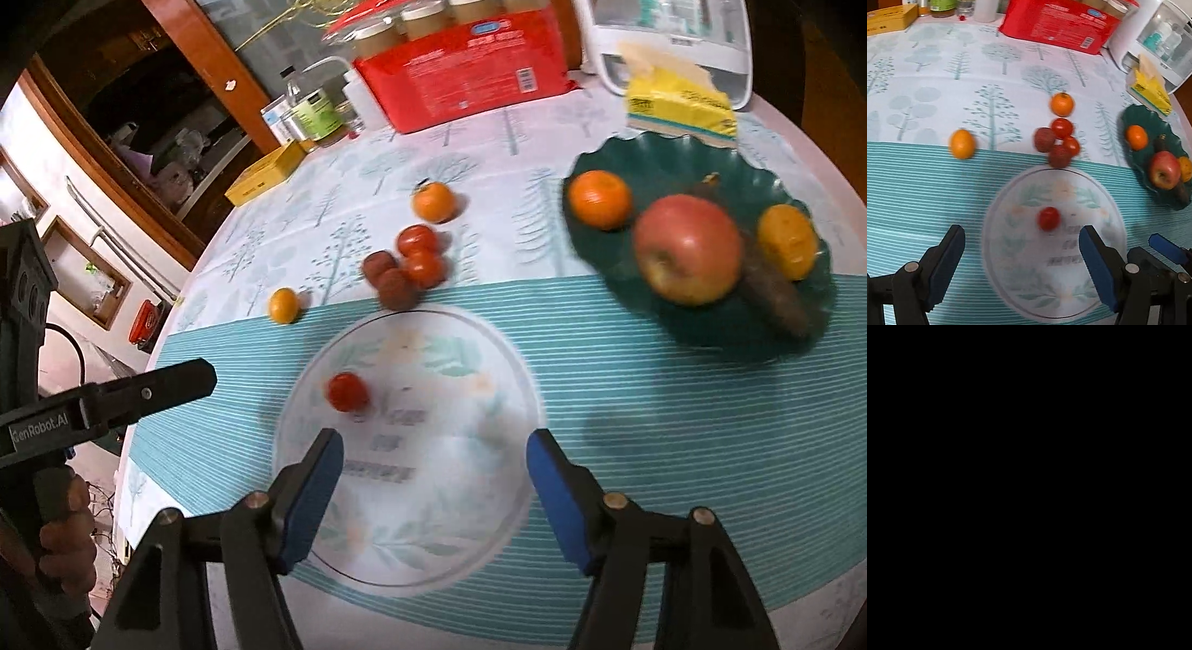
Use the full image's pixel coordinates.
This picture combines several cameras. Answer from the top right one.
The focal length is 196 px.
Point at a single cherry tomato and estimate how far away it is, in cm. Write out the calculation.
Location: (1049, 218)
Endpoints: (1037, 225), (1060, 212)
Size in pixels = √((1060 − 1037)² + (225 − 212)²) = 26 px
Real size ≈ 2.8 cm
Depth = focal length × real size / size in pixels = 196 × 2.8 / 26 = 21.1 cm
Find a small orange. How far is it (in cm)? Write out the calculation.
Location: (963, 143)
Endpoints: (962, 128), (962, 159)
Size in pixels = 159 − 128 = 31 px
Real size ≈ 3.6 cm
Depth = focal length × real size / size in pixels = 196 × 3.6 / 31 = 22.8 cm
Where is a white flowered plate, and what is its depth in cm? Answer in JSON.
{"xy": [1052, 284], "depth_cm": 20.0}
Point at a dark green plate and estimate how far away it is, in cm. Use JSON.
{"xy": [1131, 118], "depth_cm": 33.8}
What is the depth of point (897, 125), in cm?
22.5
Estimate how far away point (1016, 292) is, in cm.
18.8
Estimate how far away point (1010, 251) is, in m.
0.20
